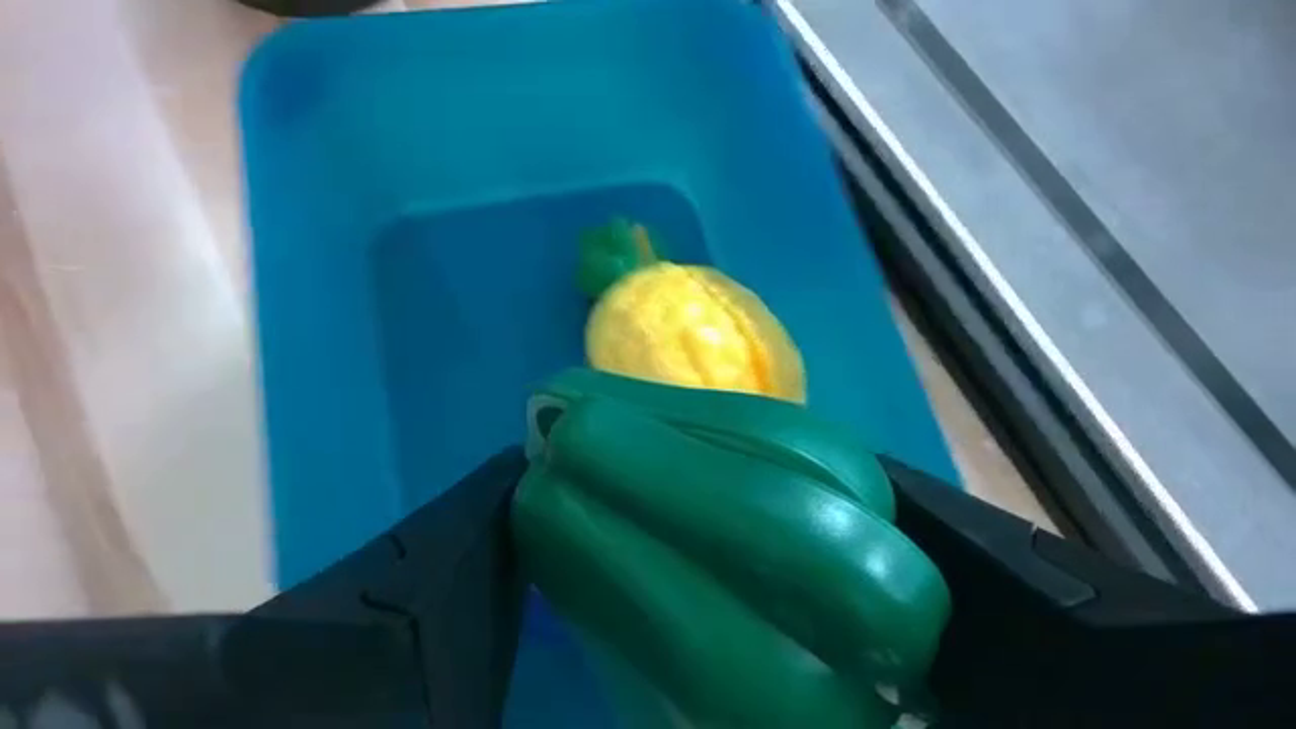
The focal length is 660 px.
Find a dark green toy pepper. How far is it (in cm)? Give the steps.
Location: (717, 549)
Opposite edges: (515, 529), (949, 595)
Size in the image = √((949 − 515)² + (595 − 529)²) = 439 px
Actual size ≈ 5.1 cm
Distance = focal length × actual size ÷ size in the image = 660 × 5.1 ÷ 439 = 7.7 cm
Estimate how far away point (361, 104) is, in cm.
16.3
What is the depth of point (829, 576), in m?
0.07
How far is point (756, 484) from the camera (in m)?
0.07
